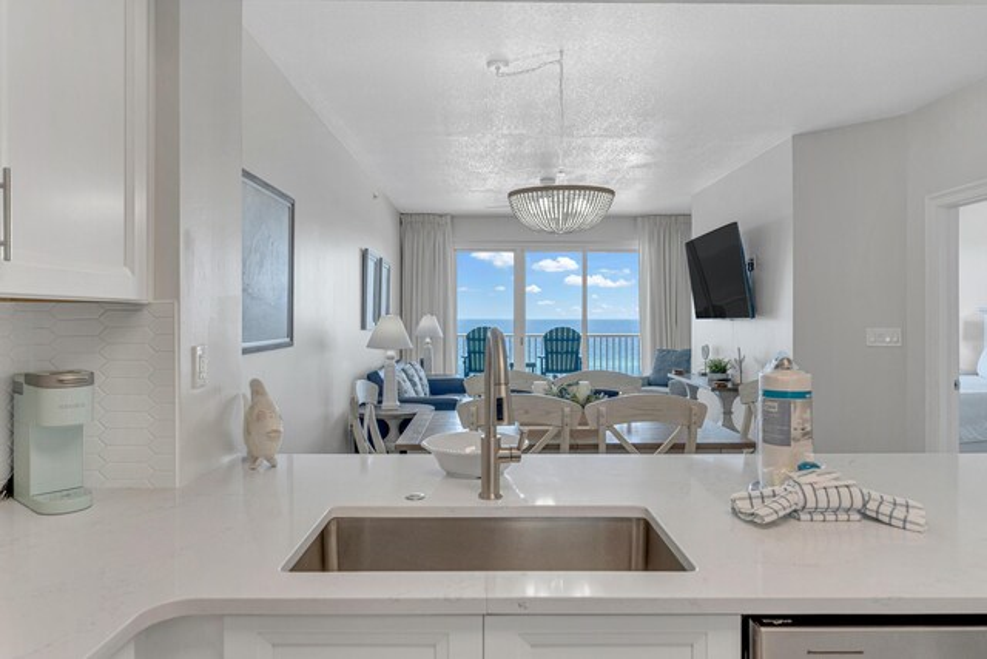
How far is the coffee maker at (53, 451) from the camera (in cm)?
124.2
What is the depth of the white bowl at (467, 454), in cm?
150.9
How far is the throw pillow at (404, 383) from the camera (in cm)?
523.6
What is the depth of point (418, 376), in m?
5.910
